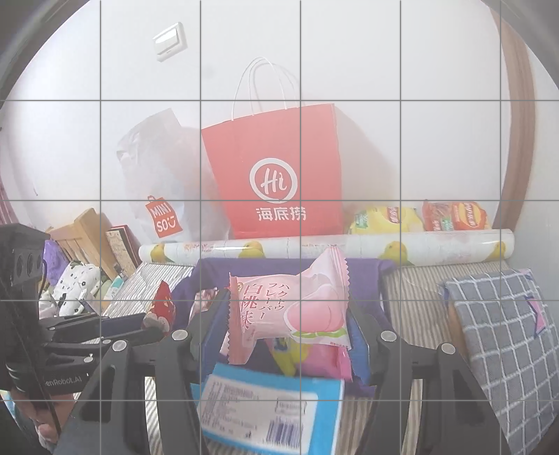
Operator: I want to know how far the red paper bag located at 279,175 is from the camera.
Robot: 34.5 cm
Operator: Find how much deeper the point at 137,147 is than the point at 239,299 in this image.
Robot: 20.0 cm
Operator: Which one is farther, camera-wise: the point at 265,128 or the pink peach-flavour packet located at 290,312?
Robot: the point at 265,128
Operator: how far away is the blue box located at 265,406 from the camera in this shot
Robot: 15.3 cm
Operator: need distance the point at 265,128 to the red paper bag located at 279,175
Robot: 8.1 cm
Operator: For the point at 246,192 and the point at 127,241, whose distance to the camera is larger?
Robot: the point at 127,241
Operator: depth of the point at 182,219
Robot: 41.1 cm
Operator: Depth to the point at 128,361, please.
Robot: 5.2 cm
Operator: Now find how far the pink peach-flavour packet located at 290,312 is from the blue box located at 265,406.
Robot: 13.7 cm
